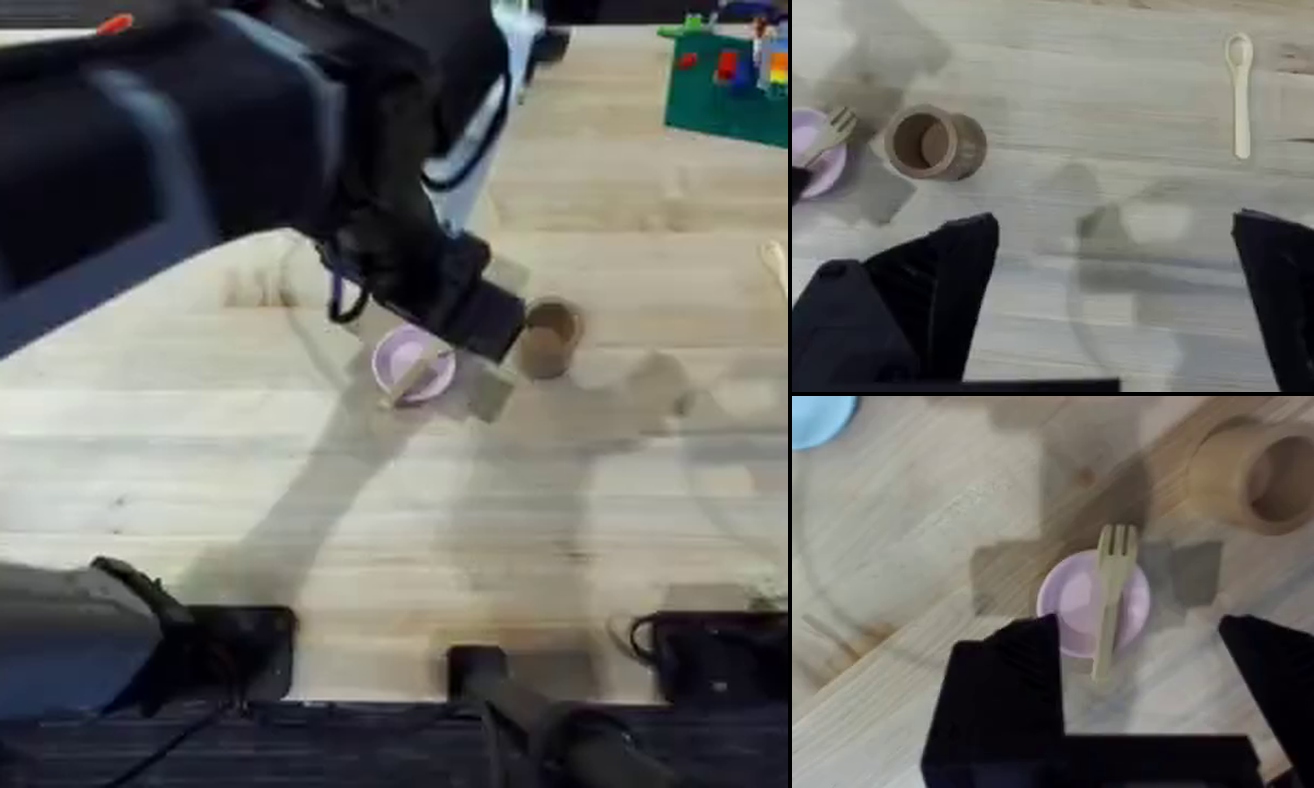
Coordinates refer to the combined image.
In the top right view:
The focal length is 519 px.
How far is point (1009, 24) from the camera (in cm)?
46.5
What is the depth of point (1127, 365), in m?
0.456
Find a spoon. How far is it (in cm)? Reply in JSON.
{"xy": [1242, 93], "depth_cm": 46.0}
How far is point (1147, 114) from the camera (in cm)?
46.2
